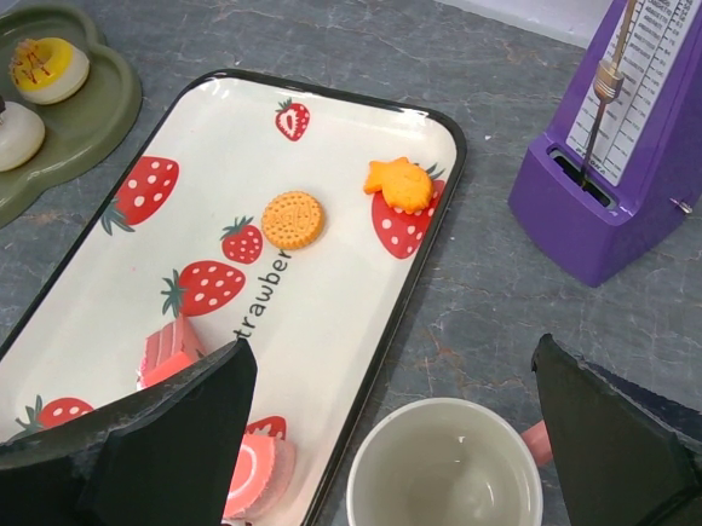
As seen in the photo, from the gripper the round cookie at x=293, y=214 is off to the left.
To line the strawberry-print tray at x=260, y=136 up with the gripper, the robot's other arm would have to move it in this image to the right.
